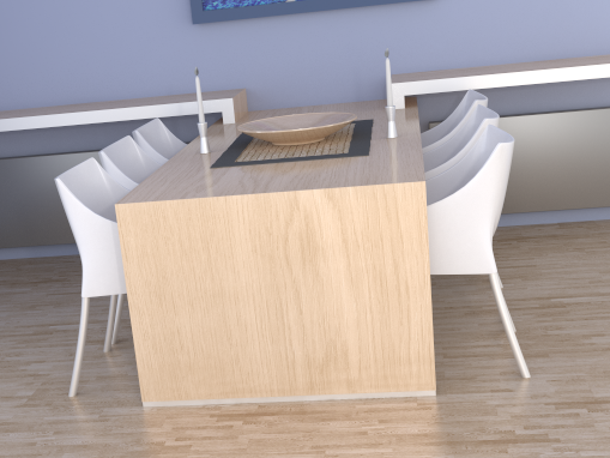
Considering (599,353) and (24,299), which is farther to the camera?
(24,299)

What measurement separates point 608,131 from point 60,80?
9.41 feet

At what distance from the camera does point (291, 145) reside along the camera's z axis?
435cm

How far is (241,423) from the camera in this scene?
11.2 ft

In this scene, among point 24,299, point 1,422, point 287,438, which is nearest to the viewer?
point 287,438

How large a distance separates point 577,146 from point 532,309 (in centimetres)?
150

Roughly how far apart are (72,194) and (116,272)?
0.31m

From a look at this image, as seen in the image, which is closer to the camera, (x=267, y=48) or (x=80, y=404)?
(x=80, y=404)

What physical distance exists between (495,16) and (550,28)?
28cm

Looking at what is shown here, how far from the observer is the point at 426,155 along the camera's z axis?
4540 millimetres

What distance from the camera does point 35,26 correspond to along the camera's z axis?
225 inches

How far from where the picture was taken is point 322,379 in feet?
11.6

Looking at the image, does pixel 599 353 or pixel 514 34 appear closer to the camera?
pixel 599 353

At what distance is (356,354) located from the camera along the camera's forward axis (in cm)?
351

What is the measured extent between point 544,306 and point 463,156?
29.1 inches

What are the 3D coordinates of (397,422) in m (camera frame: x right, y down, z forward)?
(0.29, 0.61, 3.33)

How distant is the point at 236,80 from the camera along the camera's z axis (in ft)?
18.7

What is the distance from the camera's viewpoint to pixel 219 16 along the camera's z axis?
18.2 feet

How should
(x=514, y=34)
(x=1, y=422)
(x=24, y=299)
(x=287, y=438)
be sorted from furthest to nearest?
(x=514, y=34)
(x=24, y=299)
(x=1, y=422)
(x=287, y=438)

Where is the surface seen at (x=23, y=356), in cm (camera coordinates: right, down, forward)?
(-115, 52, 427)

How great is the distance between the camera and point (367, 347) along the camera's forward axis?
3500 millimetres

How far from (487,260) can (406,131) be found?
1.03 meters

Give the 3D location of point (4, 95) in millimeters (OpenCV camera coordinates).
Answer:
(-1652, -734, 5811)
